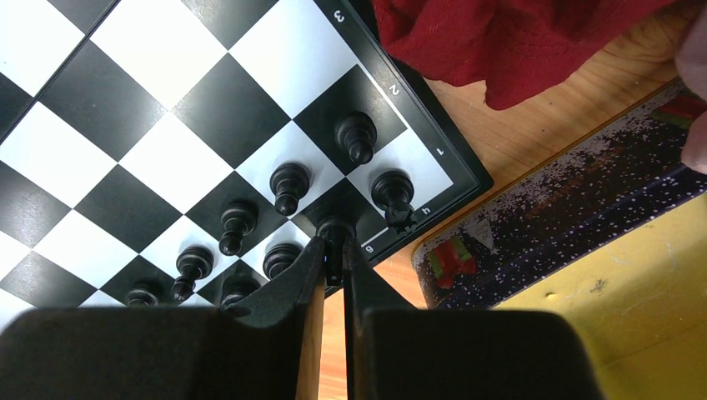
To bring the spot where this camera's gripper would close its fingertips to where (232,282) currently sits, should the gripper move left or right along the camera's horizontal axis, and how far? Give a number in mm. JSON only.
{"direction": "left", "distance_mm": 50}

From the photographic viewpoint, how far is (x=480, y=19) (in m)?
0.109

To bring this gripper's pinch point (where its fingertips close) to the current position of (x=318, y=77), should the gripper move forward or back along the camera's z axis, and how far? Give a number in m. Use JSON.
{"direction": "back", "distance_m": 0.022}

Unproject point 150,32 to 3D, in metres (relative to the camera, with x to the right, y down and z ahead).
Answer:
(-0.066, -0.055, 0.117)

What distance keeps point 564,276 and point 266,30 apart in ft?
0.643

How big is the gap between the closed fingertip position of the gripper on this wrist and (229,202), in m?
0.048

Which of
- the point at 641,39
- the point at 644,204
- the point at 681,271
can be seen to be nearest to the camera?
the point at 644,204

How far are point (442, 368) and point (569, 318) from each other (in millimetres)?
234

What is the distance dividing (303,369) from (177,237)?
0.118 m

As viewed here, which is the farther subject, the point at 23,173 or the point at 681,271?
the point at 681,271

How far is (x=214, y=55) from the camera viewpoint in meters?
0.122

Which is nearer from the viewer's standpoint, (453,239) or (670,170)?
(670,170)

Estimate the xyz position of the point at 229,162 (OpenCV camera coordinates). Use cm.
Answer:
(-4.7, -1.4, 14.1)

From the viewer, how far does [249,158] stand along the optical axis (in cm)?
14.1

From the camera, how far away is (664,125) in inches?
5.49

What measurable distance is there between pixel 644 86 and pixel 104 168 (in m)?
0.226

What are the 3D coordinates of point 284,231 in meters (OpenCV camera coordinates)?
(-0.029, 0.015, 0.158)

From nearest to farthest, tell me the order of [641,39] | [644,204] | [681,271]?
1. [644,204]
2. [641,39]
3. [681,271]

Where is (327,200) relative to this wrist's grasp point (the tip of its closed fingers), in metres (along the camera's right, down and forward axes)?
(-0.004, -0.018, 0.003)

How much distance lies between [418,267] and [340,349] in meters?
0.138

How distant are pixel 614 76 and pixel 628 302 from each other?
0.141 metres

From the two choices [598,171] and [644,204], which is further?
[598,171]

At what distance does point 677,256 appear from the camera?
0.645 feet

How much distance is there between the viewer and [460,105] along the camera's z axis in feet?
0.499

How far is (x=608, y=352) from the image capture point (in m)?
0.237

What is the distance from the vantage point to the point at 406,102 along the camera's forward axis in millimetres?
134

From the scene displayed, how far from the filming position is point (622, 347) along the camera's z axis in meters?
0.235
